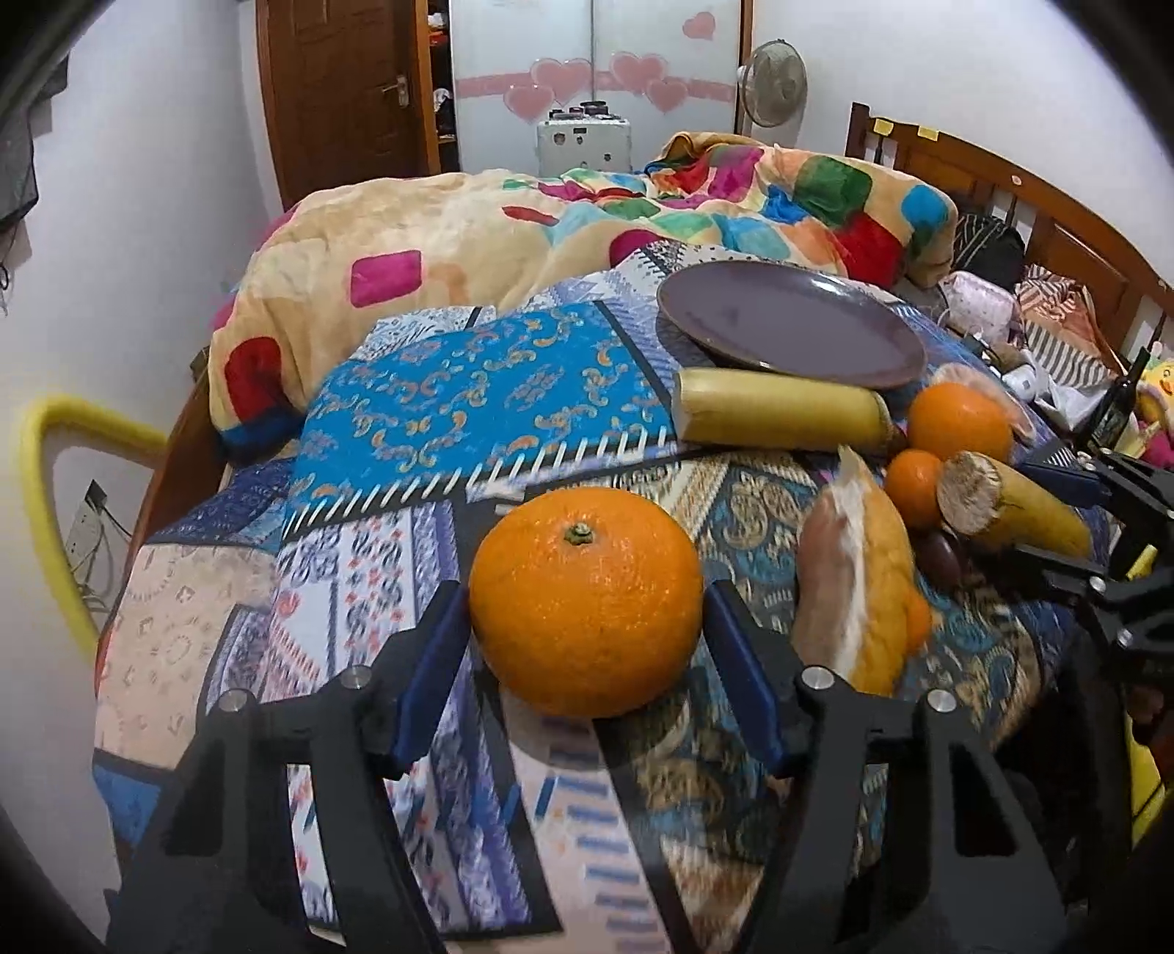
In this photo, of the colourful blanket at <356, 256> and the large orange at <585, 584>, the more distant one is the colourful blanket.
The physical width of the large orange at <585, 584> comes out to 5.7 centimeters.
The patterned bedcover at <629, 833> has a depth from the camera of 9.6 centimeters.
The straight-line distance between the patterned bedcover at <629, 833> and the colourful blanket at <356, 256> is 61.4 centimeters.
